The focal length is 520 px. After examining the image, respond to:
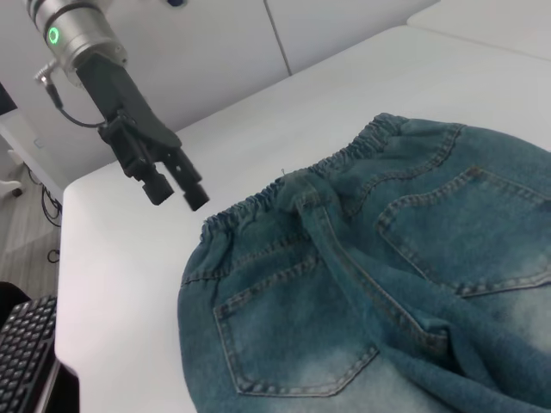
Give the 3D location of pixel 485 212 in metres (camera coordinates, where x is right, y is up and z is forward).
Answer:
(0.157, -0.003, 0.402)

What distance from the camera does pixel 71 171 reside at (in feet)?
2.743

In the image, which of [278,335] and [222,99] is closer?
[278,335]

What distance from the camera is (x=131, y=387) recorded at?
0.397m

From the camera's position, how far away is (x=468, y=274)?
0.362 m

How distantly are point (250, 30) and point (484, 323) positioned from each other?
2.006 feet

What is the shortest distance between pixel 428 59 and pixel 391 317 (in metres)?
0.478

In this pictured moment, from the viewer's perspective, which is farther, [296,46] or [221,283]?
[296,46]

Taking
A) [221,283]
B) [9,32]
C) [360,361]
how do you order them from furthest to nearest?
1. [9,32]
2. [221,283]
3. [360,361]

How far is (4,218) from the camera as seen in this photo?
2924mm

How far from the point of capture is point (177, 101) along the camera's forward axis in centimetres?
81.6

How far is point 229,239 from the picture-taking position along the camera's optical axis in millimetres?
485

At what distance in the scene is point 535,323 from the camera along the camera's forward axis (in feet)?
1.039

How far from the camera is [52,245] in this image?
242.4 centimetres

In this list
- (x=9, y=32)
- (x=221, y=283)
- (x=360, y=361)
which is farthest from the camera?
(x=9, y=32)

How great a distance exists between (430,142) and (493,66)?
204 mm

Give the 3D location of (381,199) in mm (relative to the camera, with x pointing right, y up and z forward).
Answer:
(87, 8, 450)

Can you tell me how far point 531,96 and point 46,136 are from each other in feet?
2.179

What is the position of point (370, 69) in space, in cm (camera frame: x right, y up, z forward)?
(12.7, 19.8, 74.8)

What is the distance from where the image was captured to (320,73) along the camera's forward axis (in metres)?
0.808

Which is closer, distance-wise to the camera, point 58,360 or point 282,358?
point 282,358

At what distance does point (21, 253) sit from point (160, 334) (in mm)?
2333

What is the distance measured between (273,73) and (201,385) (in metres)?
0.584
